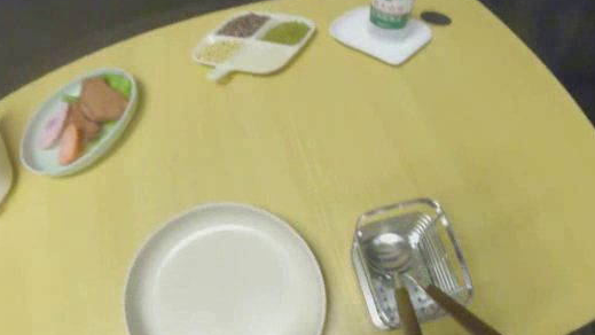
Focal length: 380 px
> Distance, the yellow table at [550, 205] to the bare white plate at [225, 296]?
Around 388 millimeters, point to point.
> I'm wondering how far the divided dish at [252, 43] is from the surface at [439, 98].
Around 283 millimeters.
> Between the divided dish at [252, 43] and the yellow table at [550, 205], which is further from where the shot was taken?
The divided dish is the more distant one.
> Check: the bare white plate at [225, 296] nearer than 190 millimeters to camera?
Nope
> Give the depth of the surface at [545, 250] relative to the camera.
342 millimeters from the camera.
> Depth reading at the surface at [539, 181]?
About 393 millimeters from the camera.
> Please give distance of the surface at [545, 250] from the surface at [235, 259].
Estimated: 339 millimeters.
